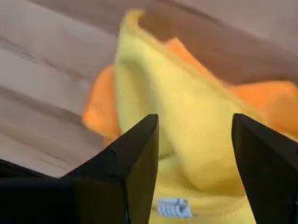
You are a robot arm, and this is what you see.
Operator: Are the gripper and the yellow towel at (183, 116) aligned to within 1 centimetre? Answer yes or no.
Robot: No.
Operator: left or right of the jaws: the orange towel at (291, 116)
Robot: right
Operator: Determine if the end effector, advanced 20 centimetres along its pointing direction, would still be short of the orange towel at (291, 116). Answer yes or no.
Robot: No.
Operator: Measured only along the gripper's pointing direction, how far away from the fingertips is the yellow towel at (183, 116) (cm)? Number only.
Robot: 5.6
